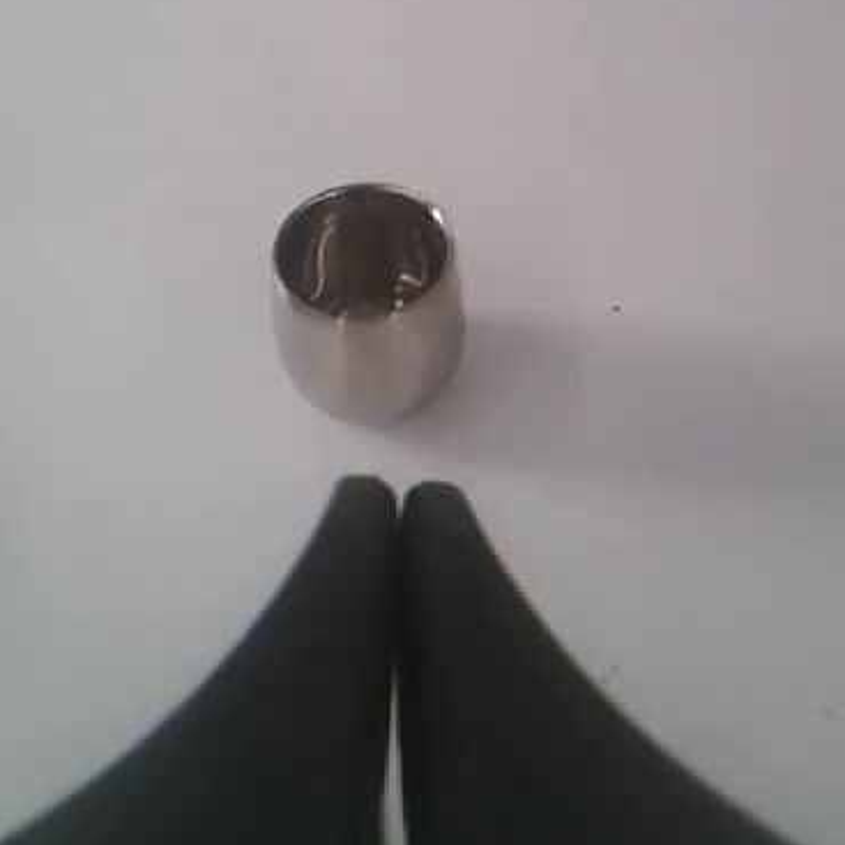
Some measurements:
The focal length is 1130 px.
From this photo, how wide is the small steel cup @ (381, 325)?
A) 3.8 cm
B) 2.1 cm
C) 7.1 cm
C)
